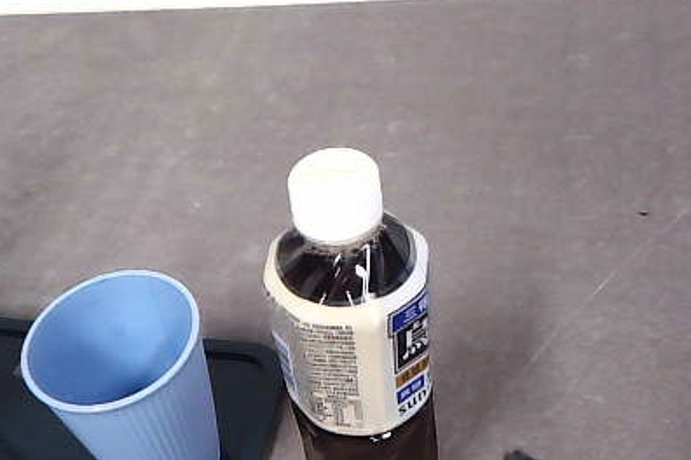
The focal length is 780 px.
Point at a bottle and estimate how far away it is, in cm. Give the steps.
Location: (346, 272)
Edges: (275, 348), (427, 341)
Size in pixels = √((427 − 275)² + (348 − 341)²) = 152 px
True size ≈ 5.6 cm
Distance from the camera = focal length × true size / size in pixels = 780 × 5.6 / 152 = 28.7 cm
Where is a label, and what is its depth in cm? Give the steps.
Location: (355, 363)
Edges: (275, 341), (428, 331)
Size in pixels = √((428 − 275)² + (341 − 331)²) = 153 px
True size ≈ 5.7 cm
Distance from the camera = focal length × true size / size in pixels = 780 × 5.7 / 153 = 29.1 cm
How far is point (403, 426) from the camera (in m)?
0.32
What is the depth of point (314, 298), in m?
0.27
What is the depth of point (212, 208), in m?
0.57
